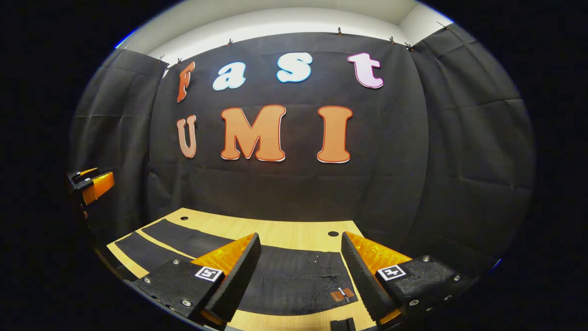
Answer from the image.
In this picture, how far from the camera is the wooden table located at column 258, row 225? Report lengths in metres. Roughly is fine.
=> Looks like 0.78m.
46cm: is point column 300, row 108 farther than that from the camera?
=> yes
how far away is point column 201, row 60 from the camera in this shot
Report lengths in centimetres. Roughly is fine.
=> Somewhere near 71cm.
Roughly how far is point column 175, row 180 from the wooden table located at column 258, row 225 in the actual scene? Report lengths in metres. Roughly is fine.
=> Approximately 0.62m.
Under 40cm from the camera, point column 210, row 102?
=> no
